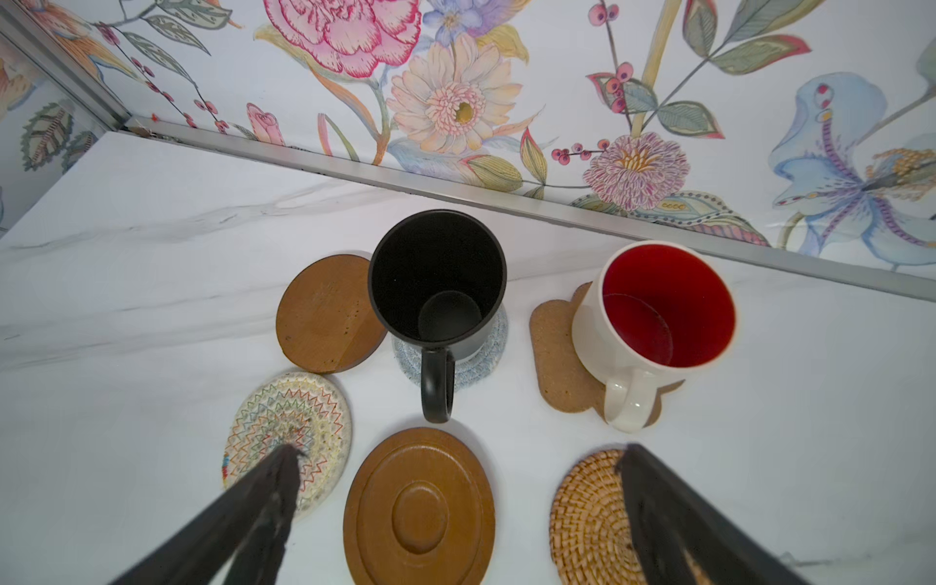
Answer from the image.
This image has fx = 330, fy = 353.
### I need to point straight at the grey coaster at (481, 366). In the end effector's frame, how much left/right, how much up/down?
Right: 0.019 m, down: 0.098 m

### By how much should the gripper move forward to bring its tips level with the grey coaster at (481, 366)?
0.157 m

